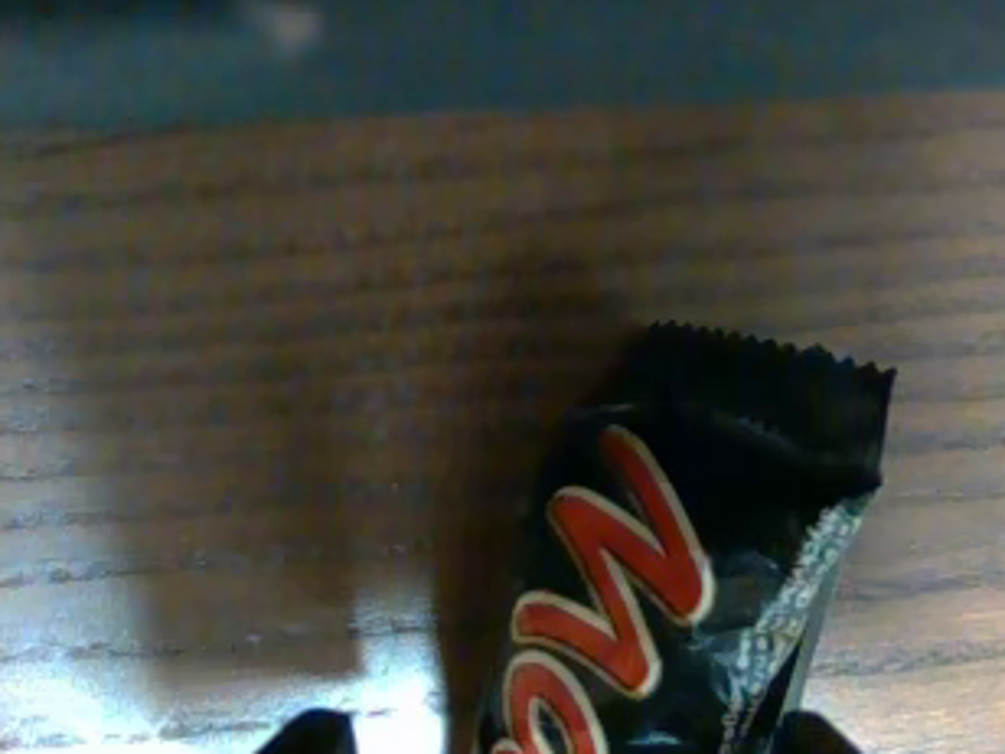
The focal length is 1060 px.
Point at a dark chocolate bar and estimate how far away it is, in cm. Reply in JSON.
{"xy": [709, 478], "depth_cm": 8.3}
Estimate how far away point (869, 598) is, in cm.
10.9
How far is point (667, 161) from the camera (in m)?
0.098
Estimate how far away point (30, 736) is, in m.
0.105
